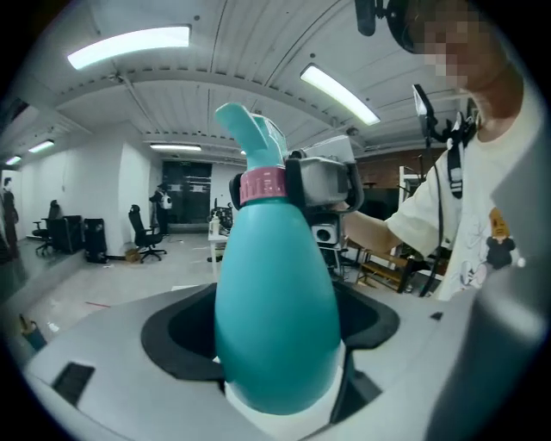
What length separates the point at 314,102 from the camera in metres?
1.623

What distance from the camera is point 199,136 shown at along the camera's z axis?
282.1 centimetres
